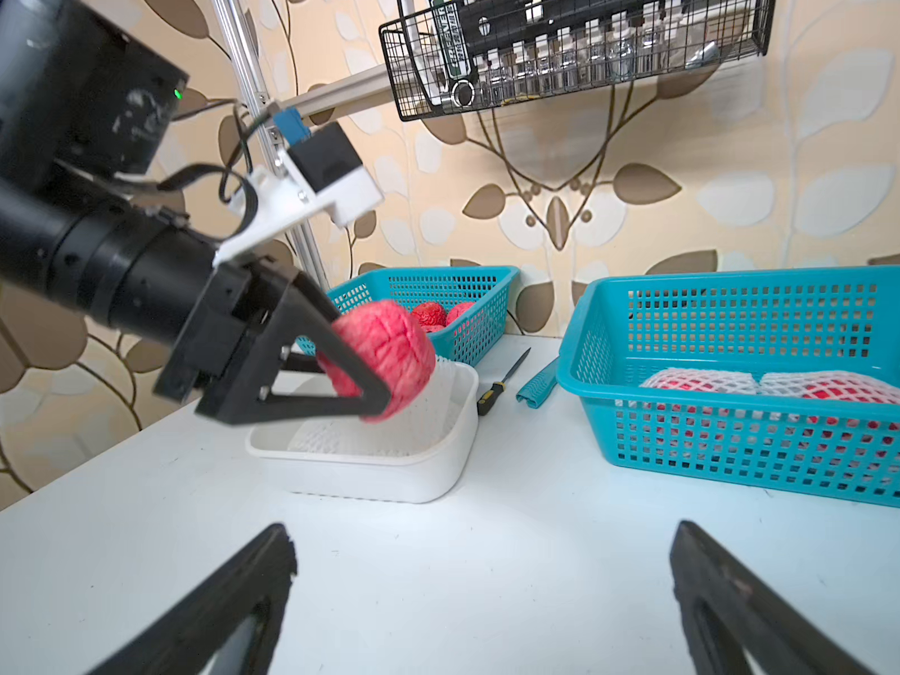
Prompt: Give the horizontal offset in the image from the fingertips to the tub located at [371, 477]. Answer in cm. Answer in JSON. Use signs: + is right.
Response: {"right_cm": -10.1}

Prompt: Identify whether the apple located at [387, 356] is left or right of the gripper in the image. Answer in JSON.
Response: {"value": "left"}

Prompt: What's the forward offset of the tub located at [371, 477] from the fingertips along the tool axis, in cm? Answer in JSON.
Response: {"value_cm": 20.2}

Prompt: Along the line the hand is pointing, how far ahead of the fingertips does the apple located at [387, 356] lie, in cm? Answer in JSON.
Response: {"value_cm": 15.5}

